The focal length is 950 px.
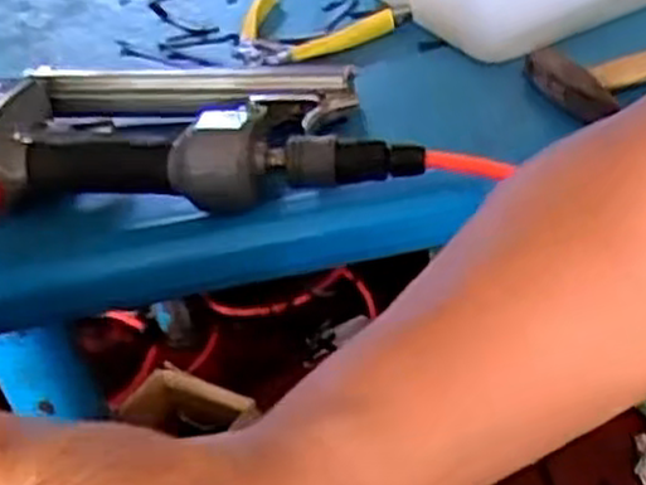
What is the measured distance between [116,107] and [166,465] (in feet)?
1.522

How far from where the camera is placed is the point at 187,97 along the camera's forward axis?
603 millimetres

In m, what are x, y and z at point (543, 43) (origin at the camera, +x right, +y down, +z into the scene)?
(0.150, -0.135, 0.638)

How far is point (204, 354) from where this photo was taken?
3.762 feet

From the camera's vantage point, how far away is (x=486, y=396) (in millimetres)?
232

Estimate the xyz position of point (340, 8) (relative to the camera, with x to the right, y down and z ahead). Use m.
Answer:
(0.015, -0.182, 0.737)

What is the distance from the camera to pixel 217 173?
0.514 metres

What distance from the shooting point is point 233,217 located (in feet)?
1.721

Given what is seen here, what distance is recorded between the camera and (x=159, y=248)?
521 millimetres

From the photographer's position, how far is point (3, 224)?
534 millimetres

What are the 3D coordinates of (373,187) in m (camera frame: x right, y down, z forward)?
(0.028, -0.030, 0.519)

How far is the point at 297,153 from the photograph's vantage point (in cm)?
51.4

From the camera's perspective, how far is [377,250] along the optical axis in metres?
0.534
